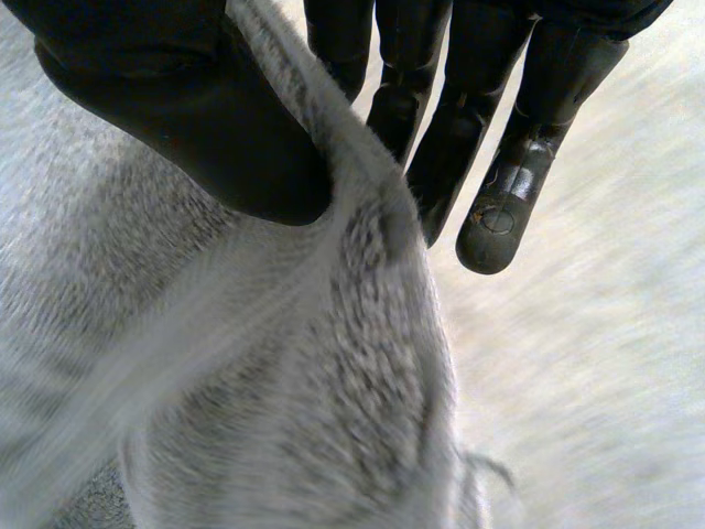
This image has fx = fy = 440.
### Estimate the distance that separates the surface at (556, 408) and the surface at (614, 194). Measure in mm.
About 314 mm apart.

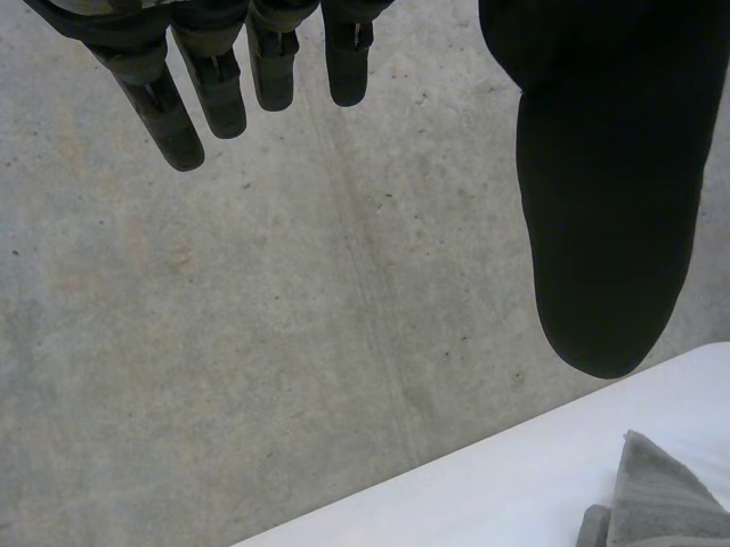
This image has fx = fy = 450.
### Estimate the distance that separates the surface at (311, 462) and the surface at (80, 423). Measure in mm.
About 318 mm apart.

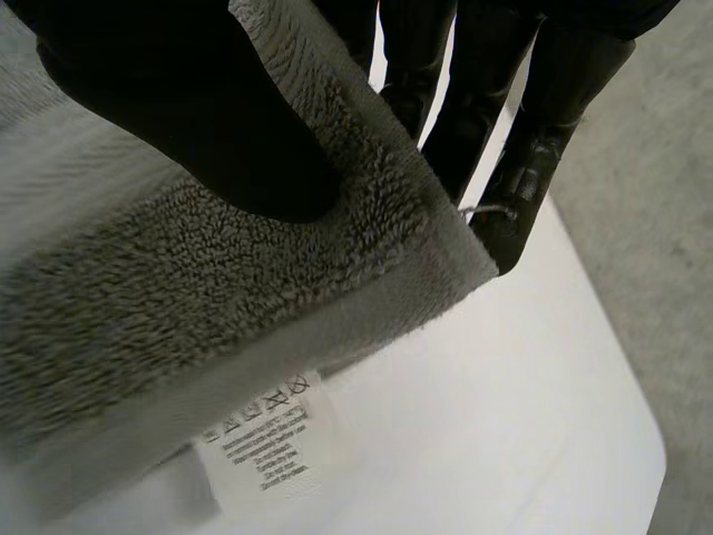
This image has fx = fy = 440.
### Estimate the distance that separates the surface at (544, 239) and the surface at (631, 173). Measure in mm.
About 135 mm apart.

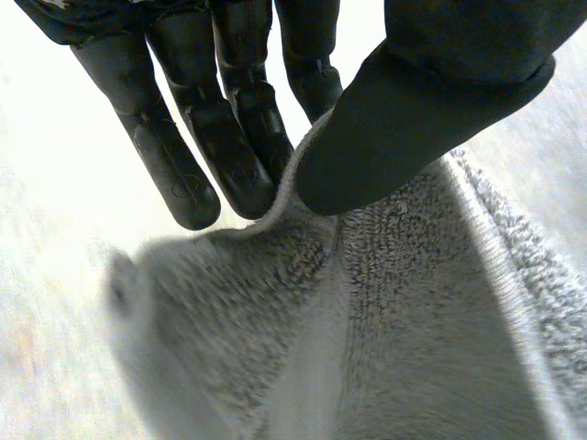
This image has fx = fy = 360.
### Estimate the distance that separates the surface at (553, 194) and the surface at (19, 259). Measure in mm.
About 1138 mm apart.

